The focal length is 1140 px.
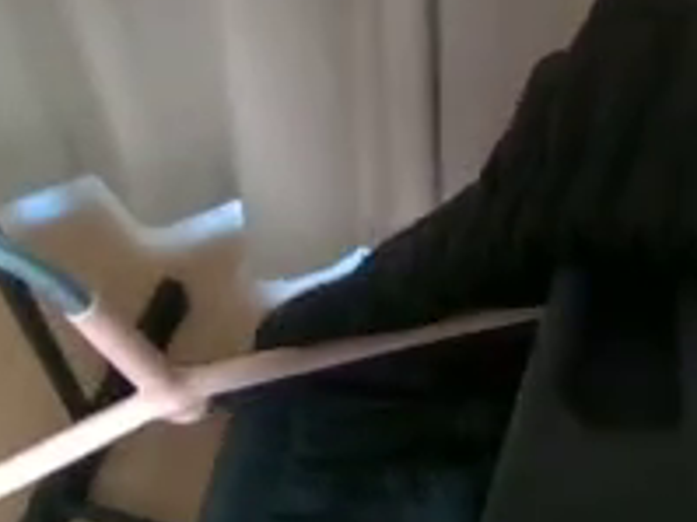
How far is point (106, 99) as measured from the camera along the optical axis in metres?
1.272

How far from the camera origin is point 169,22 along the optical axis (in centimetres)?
114.2

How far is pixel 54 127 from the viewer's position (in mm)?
1398

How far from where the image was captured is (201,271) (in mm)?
1484

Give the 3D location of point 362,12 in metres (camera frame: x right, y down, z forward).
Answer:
(0.012, -0.226, 1.040)

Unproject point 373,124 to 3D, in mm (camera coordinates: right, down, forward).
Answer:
(26, -138, 1164)

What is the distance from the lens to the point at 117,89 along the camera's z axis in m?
1.256

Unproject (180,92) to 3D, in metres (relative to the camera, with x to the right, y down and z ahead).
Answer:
(-0.168, -0.176, 1.235)

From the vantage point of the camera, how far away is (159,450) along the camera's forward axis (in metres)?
1.366

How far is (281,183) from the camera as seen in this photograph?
1.282 m

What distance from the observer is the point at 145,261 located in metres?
1.496

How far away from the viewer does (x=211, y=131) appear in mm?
1274
